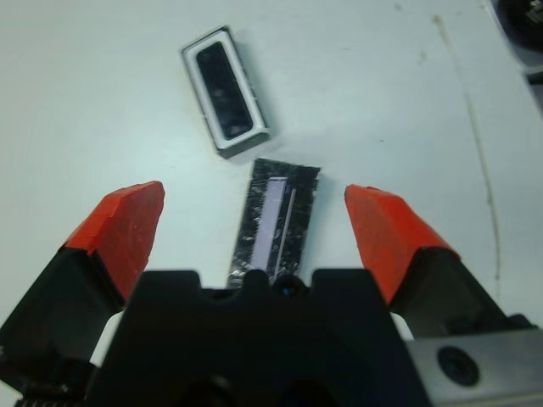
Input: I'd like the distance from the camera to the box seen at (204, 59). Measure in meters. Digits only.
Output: 0.221
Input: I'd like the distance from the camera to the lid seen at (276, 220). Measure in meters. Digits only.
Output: 0.193
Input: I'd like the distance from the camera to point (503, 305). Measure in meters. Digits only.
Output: 0.180
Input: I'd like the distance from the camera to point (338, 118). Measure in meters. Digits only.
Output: 0.217
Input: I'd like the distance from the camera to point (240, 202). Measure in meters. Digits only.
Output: 0.228
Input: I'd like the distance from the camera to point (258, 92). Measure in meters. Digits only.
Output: 0.234
